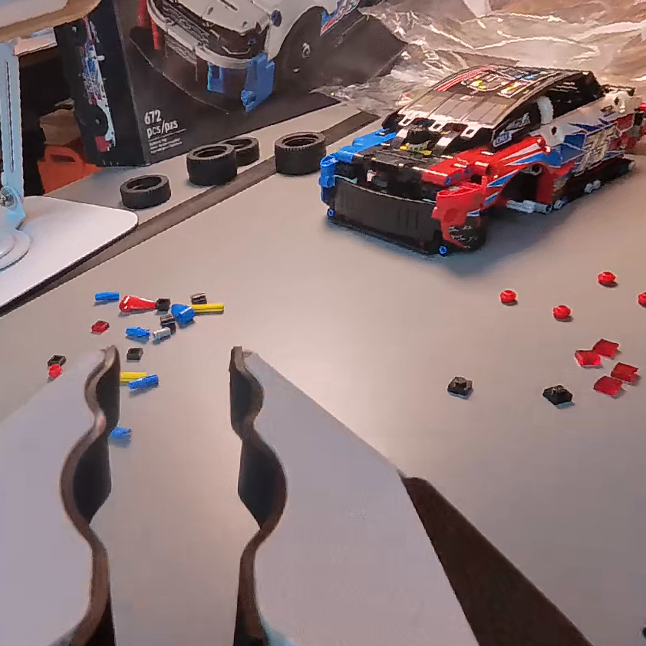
* **the car located at (486,155) range from camera:** 0.42 metres
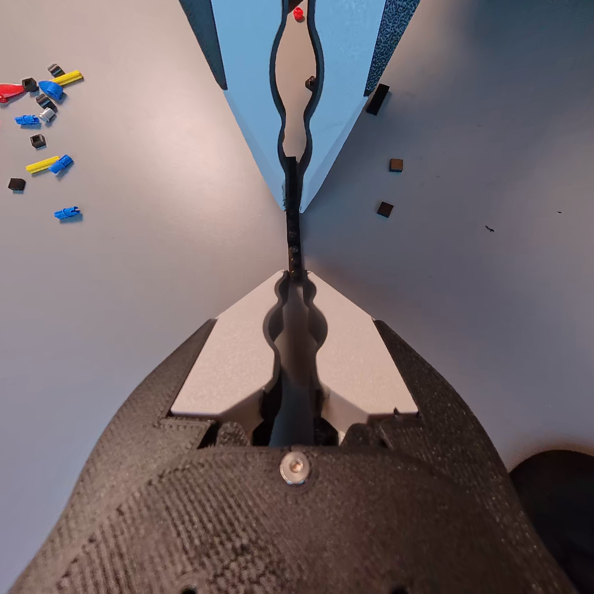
* **the table located at (161,289) range from camera:** 0.16 metres
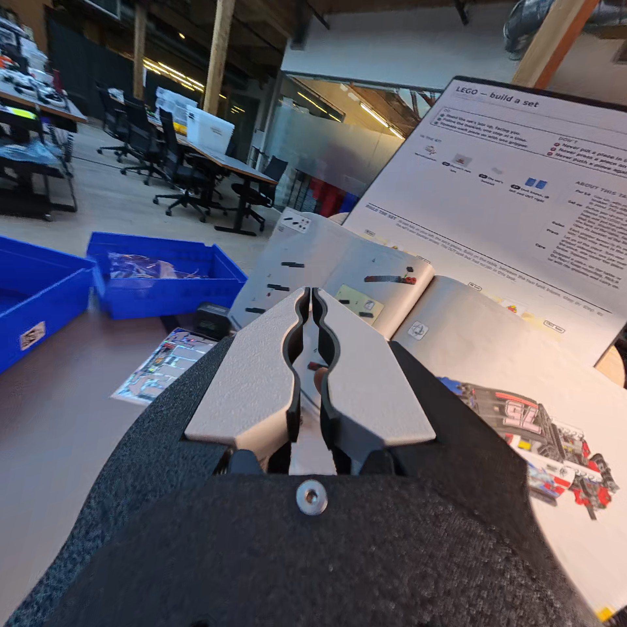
* **point (560,520) range from camera:** 0.22 metres
